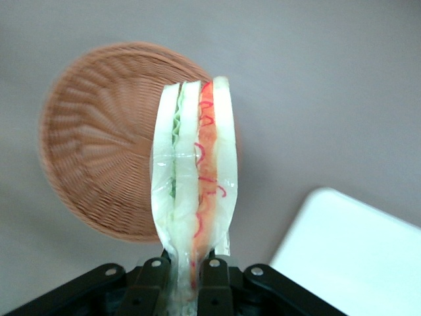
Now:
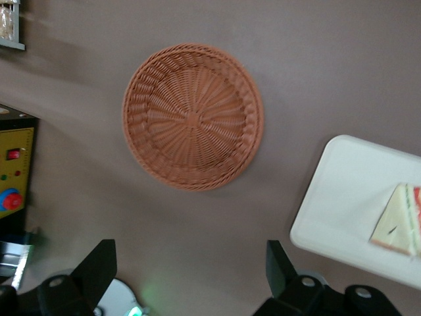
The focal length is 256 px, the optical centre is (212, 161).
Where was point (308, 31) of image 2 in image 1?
[306, 55]
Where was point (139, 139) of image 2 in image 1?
[64, 163]
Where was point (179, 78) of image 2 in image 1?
[131, 88]
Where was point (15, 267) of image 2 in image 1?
out of view
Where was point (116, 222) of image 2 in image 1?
[23, 266]
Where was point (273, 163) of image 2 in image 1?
[242, 213]
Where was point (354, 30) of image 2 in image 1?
[361, 65]
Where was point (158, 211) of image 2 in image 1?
[84, 257]
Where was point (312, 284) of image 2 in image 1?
on the gripper
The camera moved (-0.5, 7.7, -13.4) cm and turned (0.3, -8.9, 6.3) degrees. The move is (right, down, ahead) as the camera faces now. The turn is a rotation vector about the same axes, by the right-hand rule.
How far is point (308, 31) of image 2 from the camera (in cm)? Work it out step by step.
Match in image 1: (306, 55)
Lens distortion: small
Corrected for the turn = (306, 55) rotated by (-0.3, 8.9, -6.3) degrees = (340, 37)
Parallax in x = 340 - 308 = 32 px
Pixels from centre = 340 - 212 = 128 px
Depth = (focal length * move right - pixels from centre * move ahead) / parallax = (256 * (-0.5) - 128 * (-13.4)) / 32 = (-128 - (-1715.2)) / 32 = 1587.2 / 32 = 49.6 cm
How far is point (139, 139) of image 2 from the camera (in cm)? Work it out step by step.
Match in image 1: (64, 163)
Lens distortion: small
Corrected for the turn = (64, 163) rotated by (-0.3, 8.9, -6.3) degrees = (114, 177)
Parallax in y = 177 - 139 = 38 px
Pixels from centre = 177 - 161 = 16 px
Depth = (focal length * move down - pixels from centre * move ahead) / parallax = (256 * 7.7 - 16 * (-13.4)) / 38 = (1971.2 - (-214.4)) / 38 = 2185.6 / 38 = 57.5 cm
